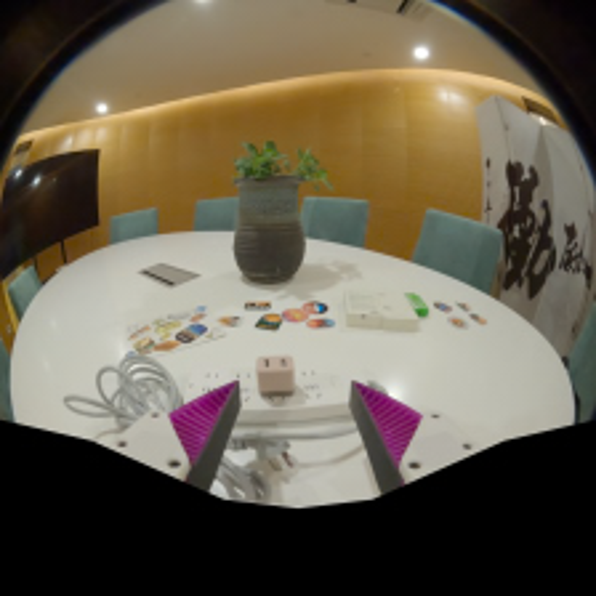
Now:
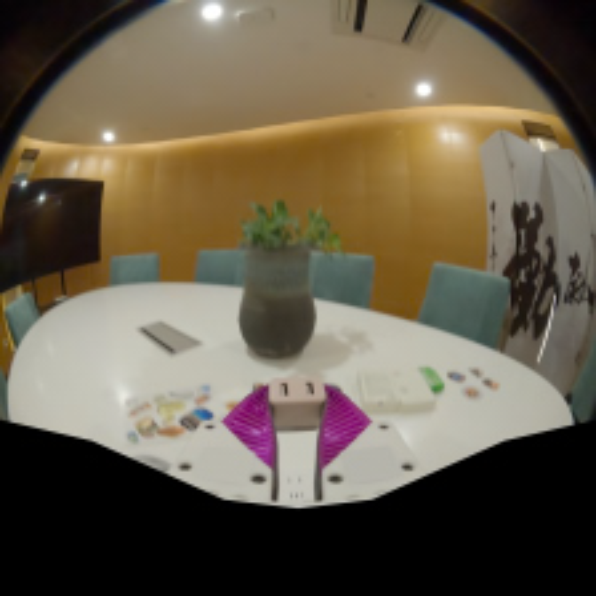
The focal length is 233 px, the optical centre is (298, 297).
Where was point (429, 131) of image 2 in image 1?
[427, 90]
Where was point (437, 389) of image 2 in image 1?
[422, 313]
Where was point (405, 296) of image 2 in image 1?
[402, 245]
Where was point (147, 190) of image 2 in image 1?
[143, 151]
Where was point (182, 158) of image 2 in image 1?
[177, 118]
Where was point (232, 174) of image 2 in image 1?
[228, 128]
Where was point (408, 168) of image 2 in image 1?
[406, 123]
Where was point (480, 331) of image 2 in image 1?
[472, 277]
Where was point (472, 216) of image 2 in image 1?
[470, 173]
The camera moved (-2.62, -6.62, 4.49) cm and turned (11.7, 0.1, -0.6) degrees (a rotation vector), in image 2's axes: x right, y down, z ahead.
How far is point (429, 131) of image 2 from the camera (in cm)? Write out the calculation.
Same point in image 1: (427, 90)
Lens distortion: too large to triangulate
Depth ≈ 169.2 cm
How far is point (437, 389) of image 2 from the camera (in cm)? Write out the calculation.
Same point in image 1: (422, 313)
Lens distortion: too large to triangulate
Depth ≈ 40.6 cm
